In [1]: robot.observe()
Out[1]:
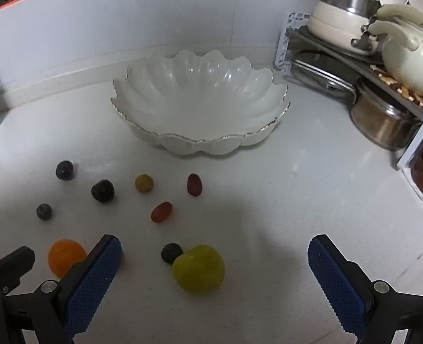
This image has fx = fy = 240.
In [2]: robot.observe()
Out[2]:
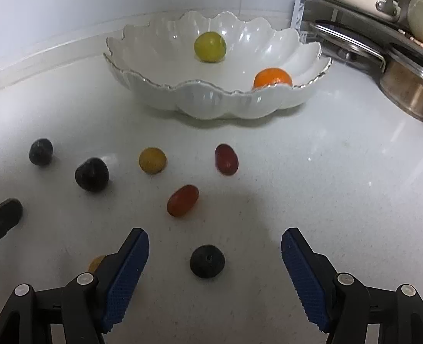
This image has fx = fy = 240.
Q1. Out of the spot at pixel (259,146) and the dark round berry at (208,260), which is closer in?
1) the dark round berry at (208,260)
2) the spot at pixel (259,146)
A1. 1

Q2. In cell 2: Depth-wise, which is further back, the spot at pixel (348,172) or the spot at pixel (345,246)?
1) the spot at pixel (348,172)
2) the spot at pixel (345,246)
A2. 1

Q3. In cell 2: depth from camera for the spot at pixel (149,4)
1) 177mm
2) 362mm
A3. 2

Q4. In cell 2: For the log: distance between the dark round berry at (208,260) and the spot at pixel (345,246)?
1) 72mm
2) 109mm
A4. 2

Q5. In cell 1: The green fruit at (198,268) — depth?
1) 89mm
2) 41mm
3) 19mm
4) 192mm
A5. 4

